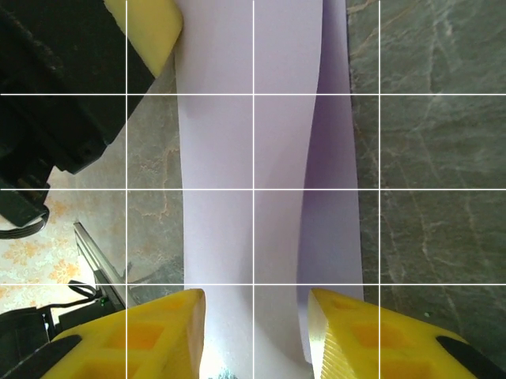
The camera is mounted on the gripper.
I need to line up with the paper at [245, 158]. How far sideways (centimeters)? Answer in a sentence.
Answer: Measured left/right from the fingertips, the paper at [245, 158] sits 0.5 centimeters left.
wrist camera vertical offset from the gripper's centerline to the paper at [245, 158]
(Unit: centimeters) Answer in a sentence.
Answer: Viewed through the wrist-mounted camera, the paper at [245, 158] is displaced vertically from the gripper's boresight by 2.7 centimeters up.
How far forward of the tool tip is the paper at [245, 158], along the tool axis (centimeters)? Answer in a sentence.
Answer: Counting only the direction the gripper points, the paper at [245, 158] is ahead of the jaw tips by 5.1 centimeters.
